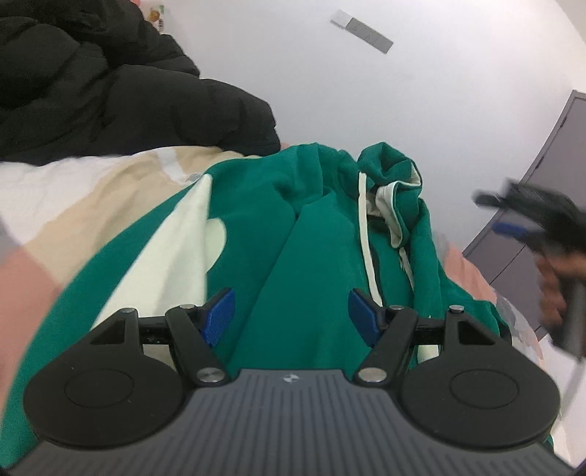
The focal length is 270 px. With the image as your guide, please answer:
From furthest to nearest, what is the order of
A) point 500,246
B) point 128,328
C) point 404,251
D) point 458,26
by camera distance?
point 500,246 → point 458,26 → point 404,251 → point 128,328

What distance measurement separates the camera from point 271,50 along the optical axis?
129.8cm

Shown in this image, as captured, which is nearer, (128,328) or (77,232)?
(128,328)

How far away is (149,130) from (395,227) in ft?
1.356

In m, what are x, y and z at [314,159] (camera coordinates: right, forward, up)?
(0.031, 0.417, 0.113)

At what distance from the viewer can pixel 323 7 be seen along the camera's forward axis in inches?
44.64

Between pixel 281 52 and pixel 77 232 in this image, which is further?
pixel 281 52

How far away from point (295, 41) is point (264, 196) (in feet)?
4.627

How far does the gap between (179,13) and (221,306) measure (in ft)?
6.158

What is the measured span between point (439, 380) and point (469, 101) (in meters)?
1.786

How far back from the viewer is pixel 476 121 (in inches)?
51.99

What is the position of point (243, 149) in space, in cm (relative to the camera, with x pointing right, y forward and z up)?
(-8.9, 44.8, 14.0)

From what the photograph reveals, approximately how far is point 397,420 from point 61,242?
0.244 metres

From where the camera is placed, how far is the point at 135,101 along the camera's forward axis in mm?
295

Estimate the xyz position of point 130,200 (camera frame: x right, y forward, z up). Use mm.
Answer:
(-167, 243, 32)

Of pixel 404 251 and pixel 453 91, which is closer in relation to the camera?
pixel 404 251

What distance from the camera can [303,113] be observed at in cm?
146.8

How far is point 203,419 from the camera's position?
0.045m

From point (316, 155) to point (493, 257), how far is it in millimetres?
1649

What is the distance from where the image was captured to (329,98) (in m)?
1.408

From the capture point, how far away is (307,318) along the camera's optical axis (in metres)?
0.205

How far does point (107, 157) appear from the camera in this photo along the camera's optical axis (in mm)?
264

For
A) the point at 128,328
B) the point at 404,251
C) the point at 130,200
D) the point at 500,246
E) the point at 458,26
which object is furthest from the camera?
the point at 500,246
